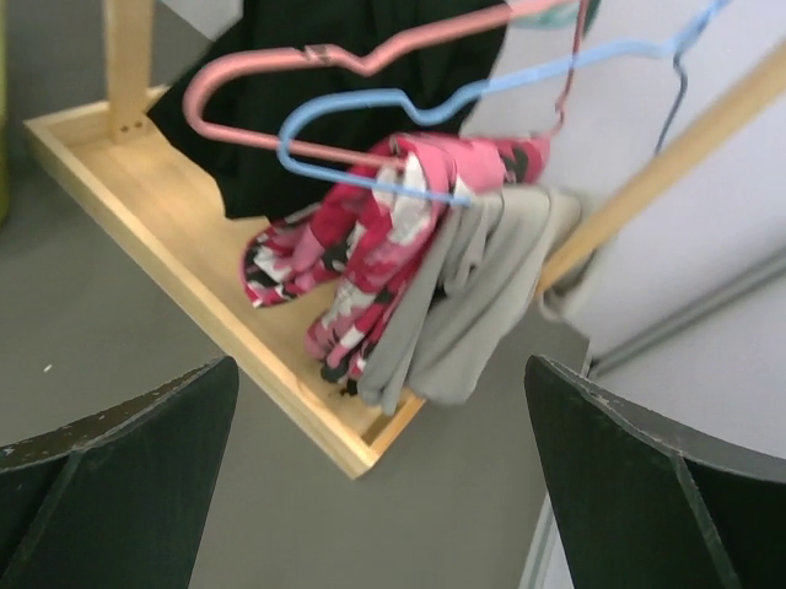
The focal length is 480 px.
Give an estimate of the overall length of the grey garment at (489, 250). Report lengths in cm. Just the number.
20.0
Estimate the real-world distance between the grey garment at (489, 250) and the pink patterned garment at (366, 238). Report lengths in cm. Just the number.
8.8
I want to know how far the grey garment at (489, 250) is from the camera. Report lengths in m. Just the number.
0.345
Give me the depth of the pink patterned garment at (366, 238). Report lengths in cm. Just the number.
33.9
